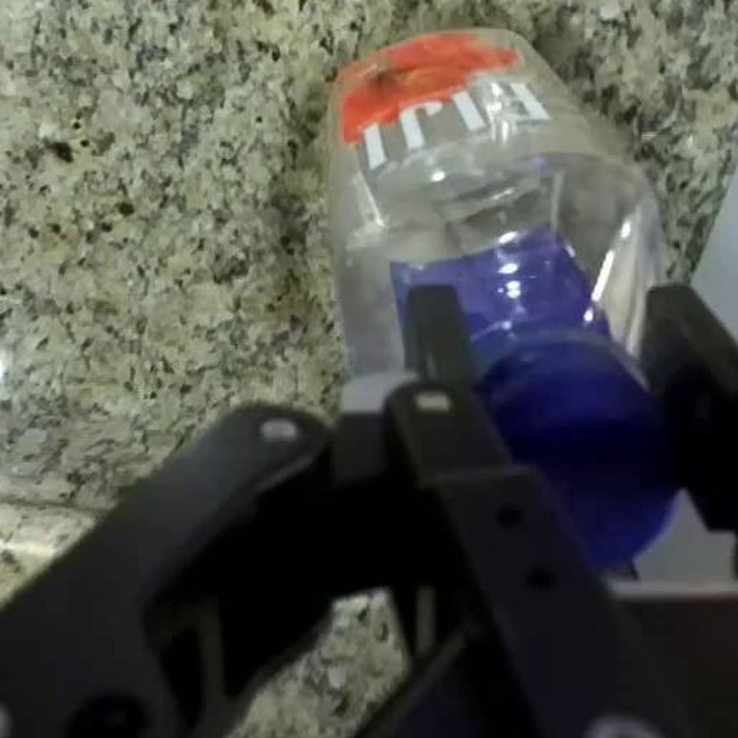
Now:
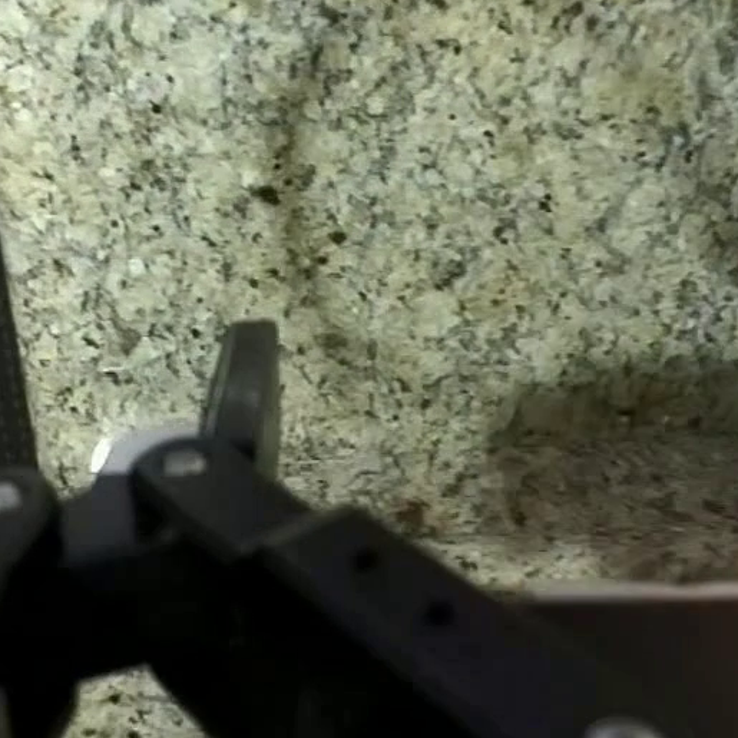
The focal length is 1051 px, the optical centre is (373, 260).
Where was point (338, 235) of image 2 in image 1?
[126, 207]
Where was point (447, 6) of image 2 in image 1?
[273, 11]
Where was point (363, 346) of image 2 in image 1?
[132, 319]
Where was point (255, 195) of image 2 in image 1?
[50, 149]
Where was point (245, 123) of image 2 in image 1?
[51, 76]
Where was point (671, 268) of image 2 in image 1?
hidden
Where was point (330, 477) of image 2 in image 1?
[72, 438]
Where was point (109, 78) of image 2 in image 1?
out of view
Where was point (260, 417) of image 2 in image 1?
on the gripper
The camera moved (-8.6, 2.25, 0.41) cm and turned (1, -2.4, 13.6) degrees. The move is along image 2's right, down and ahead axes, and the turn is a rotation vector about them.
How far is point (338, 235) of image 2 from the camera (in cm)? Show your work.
Match in image 1: (126, 207)
Lens distortion: small
Without the rotation = (126, 207) rotated by (-1, 2.4, -13.6) degrees = (168, 279)
Disparity in x = 168 - 338 = -170 px
Pixels from centre = 168 - 373 = -205 px
Depth = (focal length * move right - pixels from centre * move ahead) / disparity = (1051 * (-8.6) - (-205) * 0.41) / (-170) = (-9038.6 - (-84.05)) / (-170) = -8954.55 / (-170) = 52.7 cm
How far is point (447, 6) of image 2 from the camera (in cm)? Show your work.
Match in image 1: (273, 11)
Lens distortion: small
Without the rotation = (273, 11) rotated by (-1, 2.4, -13.6) degrees = (264, 56)
Disparity in x = 264 - 447 = -183 px
Pixels from centre = 264 - 373 = -109 px
Depth = (focal length * move right - pixels from centre * move ahead) / disparity = (1051 * (-8.6) - (-109) * 0.41) / (-183) = (-9038.6 - (-44.69)) / (-183) = -8993.91 / (-183) = 49.1 cm
